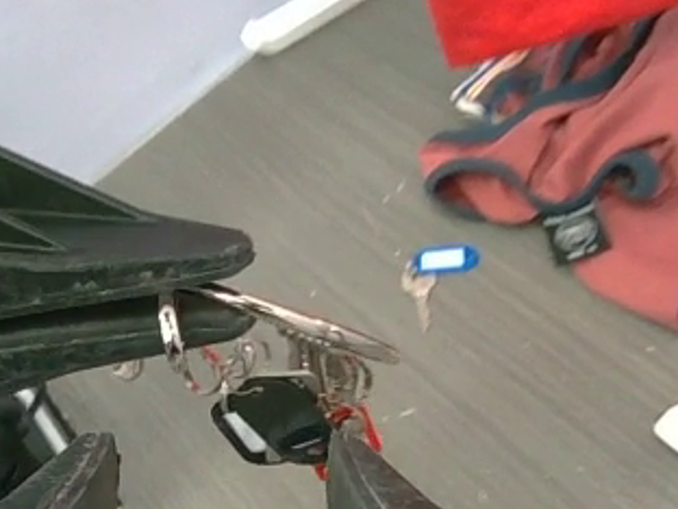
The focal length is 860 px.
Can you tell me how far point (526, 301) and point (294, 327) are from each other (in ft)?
1.482

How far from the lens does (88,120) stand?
0.853m

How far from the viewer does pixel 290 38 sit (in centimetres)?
85.1

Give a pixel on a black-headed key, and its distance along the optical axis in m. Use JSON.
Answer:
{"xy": [274, 418], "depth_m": 0.246}

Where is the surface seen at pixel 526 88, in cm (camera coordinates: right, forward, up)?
(14.3, 70.1, 12.6)

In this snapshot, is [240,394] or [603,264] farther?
[603,264]

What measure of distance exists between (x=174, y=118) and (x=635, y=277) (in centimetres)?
46.3

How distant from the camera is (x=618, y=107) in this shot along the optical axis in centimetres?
60.7

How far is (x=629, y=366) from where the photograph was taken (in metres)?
0.581

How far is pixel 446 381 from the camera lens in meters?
0.606

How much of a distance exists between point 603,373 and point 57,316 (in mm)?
478

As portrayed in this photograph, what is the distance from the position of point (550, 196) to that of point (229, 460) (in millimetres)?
296

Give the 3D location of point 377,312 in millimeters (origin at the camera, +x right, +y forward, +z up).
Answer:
(28, 654, -45)

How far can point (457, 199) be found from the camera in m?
0.685

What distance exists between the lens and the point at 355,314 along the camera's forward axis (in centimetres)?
65.7

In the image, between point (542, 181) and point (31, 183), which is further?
point (542, 181)

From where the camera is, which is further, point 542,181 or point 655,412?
point 542,181

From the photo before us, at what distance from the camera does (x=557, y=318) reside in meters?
0.613
